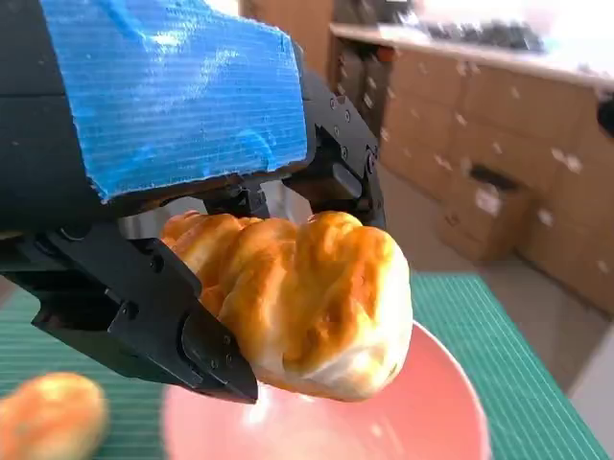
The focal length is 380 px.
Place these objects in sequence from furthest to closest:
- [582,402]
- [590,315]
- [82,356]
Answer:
[590,315], [582,402], [82,356]

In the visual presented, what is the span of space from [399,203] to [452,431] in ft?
6.922

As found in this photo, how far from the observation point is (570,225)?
1.554 m

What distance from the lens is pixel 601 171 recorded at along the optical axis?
1421 mm

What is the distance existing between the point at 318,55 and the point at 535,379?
3231 mm

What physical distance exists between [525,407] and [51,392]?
0.400 meters

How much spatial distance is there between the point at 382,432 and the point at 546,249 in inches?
67.64

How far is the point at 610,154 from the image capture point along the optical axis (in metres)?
1.383

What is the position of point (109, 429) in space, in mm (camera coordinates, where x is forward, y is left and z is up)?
(303, 159, -161)

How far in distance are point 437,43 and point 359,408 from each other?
231.2 centimetres

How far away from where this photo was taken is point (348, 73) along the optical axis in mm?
3038

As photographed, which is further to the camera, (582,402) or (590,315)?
(590,315)

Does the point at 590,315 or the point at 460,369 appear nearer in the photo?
the point at 460,369

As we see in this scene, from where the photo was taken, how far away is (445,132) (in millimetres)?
2104

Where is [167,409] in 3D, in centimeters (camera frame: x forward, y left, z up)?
(21.0, 7.8, -10.0)

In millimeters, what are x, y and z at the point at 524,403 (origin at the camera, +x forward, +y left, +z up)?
(349, -205, -161)

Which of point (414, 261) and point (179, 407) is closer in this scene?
point (179, 407)

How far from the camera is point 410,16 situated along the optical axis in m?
2.475

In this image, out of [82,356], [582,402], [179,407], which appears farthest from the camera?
[582,402]

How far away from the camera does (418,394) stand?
11.04 inches

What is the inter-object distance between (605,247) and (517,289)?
35.5 cm

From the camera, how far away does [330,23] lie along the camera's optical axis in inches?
120.44

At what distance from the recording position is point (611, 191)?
139.8 centimetres
